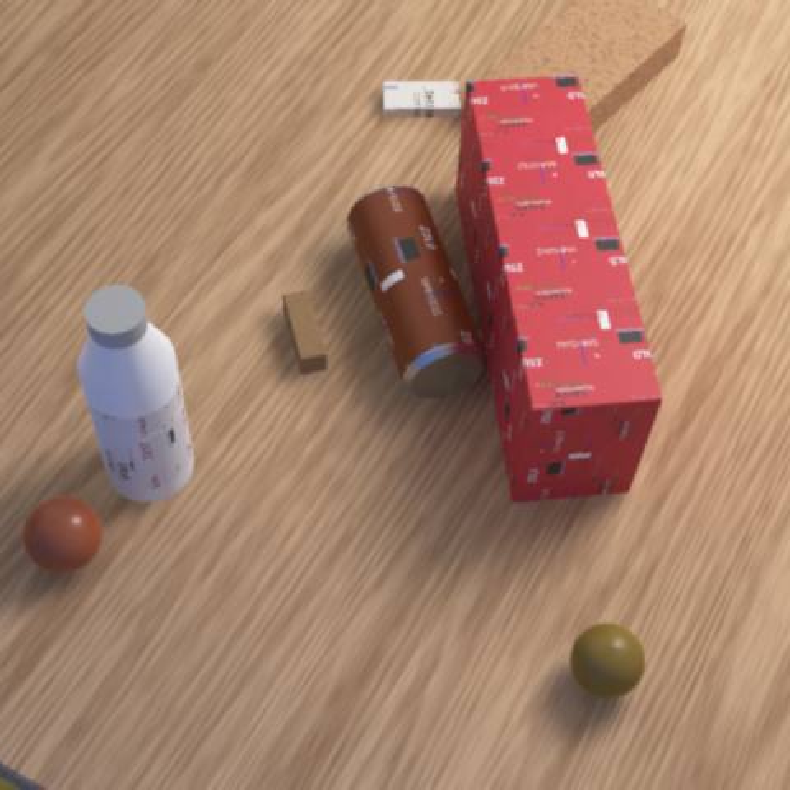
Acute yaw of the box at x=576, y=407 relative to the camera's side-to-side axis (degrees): 83°
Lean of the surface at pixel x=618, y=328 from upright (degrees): 90°
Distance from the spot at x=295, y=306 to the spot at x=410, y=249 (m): 0.081 m
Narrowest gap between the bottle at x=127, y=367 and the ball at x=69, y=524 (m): 0.023 m
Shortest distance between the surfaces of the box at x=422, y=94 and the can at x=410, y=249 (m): 0.100 m
